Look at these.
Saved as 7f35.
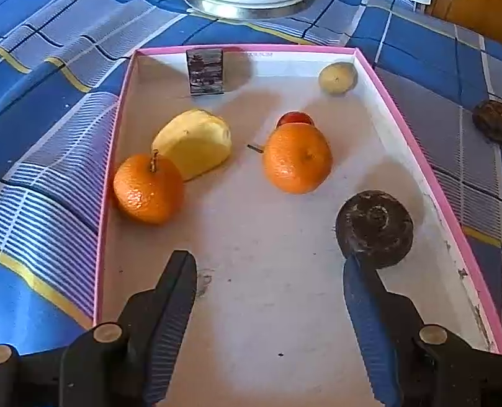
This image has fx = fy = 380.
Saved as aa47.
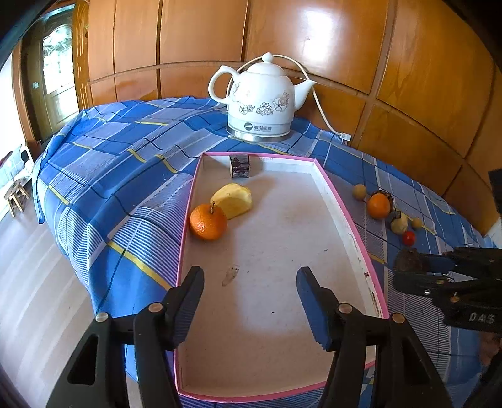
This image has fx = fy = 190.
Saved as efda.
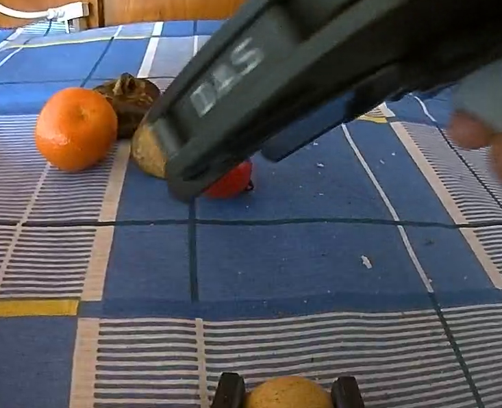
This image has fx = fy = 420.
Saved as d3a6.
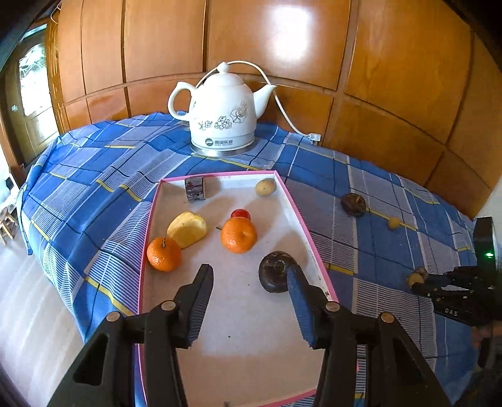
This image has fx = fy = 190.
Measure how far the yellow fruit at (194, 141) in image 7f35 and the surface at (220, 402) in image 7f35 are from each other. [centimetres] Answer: 14.8 centimetres
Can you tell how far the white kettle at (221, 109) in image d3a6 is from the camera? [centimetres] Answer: 32.1 centimetres
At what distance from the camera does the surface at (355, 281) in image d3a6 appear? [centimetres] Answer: 21.4 centimetres
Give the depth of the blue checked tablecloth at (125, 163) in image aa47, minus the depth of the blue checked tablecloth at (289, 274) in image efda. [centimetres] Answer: 12.7 centimetres
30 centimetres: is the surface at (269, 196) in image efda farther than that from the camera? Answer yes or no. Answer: No
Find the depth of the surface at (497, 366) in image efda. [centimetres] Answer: 13.0 centimetres
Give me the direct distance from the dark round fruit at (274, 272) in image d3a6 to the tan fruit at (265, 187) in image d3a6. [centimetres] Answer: 14.4 centimetres
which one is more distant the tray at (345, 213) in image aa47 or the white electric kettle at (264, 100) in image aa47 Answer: The white electric kettle
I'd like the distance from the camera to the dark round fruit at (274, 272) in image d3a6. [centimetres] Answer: 18.8 centimetres
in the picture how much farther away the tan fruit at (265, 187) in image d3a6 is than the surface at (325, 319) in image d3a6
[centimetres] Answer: 22.0 centimetres
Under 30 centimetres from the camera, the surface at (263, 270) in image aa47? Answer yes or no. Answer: Yes
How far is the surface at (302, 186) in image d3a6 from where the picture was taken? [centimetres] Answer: 33.4 centimetres
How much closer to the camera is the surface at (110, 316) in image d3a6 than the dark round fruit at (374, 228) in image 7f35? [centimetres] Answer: 13.4 centimetres
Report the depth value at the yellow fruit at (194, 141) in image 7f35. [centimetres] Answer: 22.8 centimetres
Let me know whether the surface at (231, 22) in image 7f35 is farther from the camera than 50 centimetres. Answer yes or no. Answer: No
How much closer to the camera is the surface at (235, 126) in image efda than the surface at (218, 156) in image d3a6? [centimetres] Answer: 30.3 centimetres
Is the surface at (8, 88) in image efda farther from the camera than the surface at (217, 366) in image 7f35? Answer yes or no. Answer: Yes
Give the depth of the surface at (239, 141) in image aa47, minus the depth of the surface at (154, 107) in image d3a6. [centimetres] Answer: -19.7 centimetres
